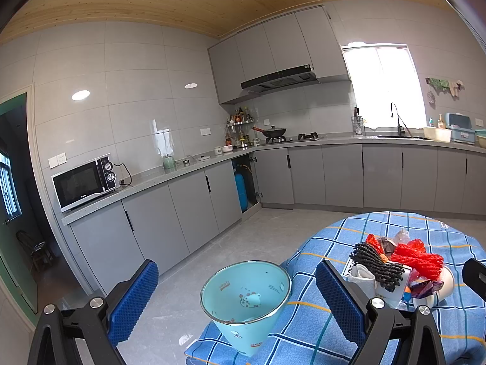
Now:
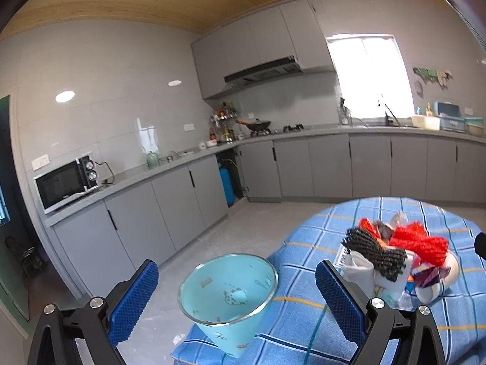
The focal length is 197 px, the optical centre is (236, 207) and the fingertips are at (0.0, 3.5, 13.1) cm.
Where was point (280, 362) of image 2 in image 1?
[291, 358]
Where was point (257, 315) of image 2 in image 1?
[272, 317]
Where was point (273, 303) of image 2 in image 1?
[287, 307]
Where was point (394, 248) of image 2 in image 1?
[394, 263]
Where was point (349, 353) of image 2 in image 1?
[350, 351]
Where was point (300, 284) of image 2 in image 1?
[311, 290]
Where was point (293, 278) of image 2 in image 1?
[305, 285]
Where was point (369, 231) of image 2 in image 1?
[374, 246]
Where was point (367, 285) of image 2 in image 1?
[369, 294]
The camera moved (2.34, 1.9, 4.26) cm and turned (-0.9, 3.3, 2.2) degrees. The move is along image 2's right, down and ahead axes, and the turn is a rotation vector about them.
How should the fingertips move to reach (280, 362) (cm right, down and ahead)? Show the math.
Same point in image 1: (291, 358)
Lens distortion: too large to triangulate
Depth by eye ≈ 22.5 cm
Right of the camera ≈ 6.8 cm
Down from the camera ≈ 23.8 cm
From the fingertips = (right, down, depth) − fingertips = (6.8, 23.8, 22.5) − (0.0, 3.5, 13.1) = (6.8, 20.3, 9.4) cm
Between the fingers? no
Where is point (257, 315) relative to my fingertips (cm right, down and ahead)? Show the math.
Same point in image 1: (272, 317)
Lens distortion: too large to triangulate
Depth by eye ≈ 31.5 cm
Right of the camera ≈ 3.9 cm
Down from the camera ≈ 19.6 cm
From the fingertips = (right, down, depth) − fingertips = (3.9, 19.6, 31.5) − (0.0, 3.5, 13.1) = (3.9, 16.1, 18.4) cm
Between the fingers? no
